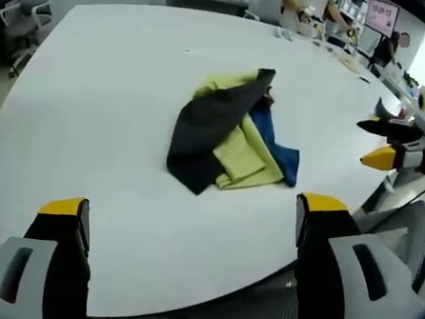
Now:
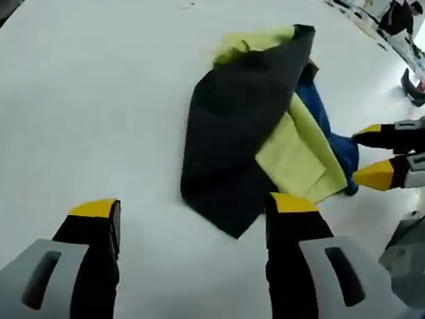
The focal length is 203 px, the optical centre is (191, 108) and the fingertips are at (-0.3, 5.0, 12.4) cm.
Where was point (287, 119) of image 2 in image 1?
[238, 132]
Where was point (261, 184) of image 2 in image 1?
[215, 166]
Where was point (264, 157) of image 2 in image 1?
[219, 152]
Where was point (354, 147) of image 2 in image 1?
[295, 155]
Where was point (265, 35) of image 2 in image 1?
[232, 78]
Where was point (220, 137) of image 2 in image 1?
[192, 137]
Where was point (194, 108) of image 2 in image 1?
[179, 121]
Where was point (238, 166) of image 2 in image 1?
[201, 154]
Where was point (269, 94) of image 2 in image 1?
[226, 116]
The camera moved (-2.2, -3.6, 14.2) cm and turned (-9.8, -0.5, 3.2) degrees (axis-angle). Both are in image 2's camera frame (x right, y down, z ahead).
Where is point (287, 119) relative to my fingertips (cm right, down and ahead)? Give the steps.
Match in image 1: (238, 132)
Lens distortion: too large to triangulate
Estimated depth ≈ 21.7 cm
Right of the camera ≈ 11.1 cm
Down from the camera ≈ 1.2 cm
Offset = (right, down, depth) − fingertips = (11.1, 1.2, 21.7) − (-0.3, 5.0, 12.4) = (11.4, -3.8, 9.3) cm
Would the fingertips close on that exact spot? no
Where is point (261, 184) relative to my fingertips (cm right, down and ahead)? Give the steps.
Match in image 1: (215, 166)
Lens distortion: too large to triangulate
Estimated depth ≈ 17.1 cm
Right of the camera ≈ 6.5 cm
Down from the camera ≈ 7.0 cm
Offset = (right, down, depth) − fingertips = (6.5, 7.0, 17.1) − (-0.3, 5.0, 12.4) = (6.8, 2.0, 4.7) cm
Would the fingertips close on that exact spot? no
